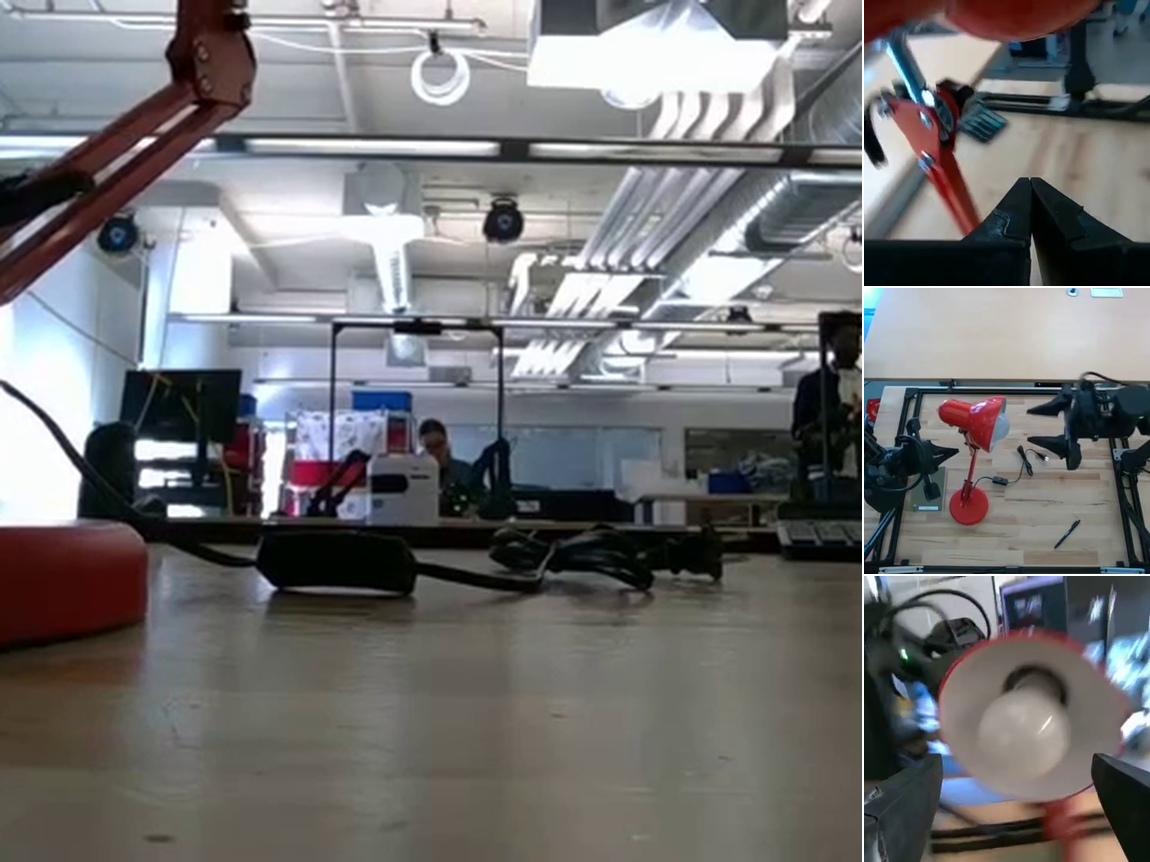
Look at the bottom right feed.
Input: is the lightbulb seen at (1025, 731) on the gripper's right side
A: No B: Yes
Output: B: Yes
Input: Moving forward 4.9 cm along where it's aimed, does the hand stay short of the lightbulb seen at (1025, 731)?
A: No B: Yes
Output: B: Yes
